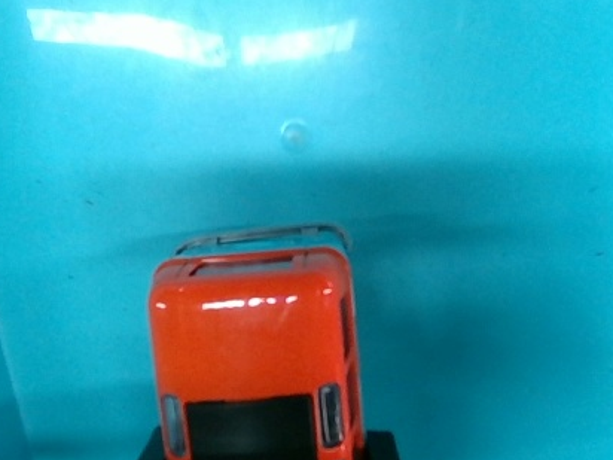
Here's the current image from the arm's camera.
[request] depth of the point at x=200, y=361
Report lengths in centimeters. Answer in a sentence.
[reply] The distance from the camera to the point at x=200, y=361 is 13 centimeters.
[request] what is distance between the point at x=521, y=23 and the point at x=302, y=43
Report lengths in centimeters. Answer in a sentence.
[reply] The 3D distance between the point at x=521, y=23 and the point at x=302, y=43 comes to 7 centimeters.
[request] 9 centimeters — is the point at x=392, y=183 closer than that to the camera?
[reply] No
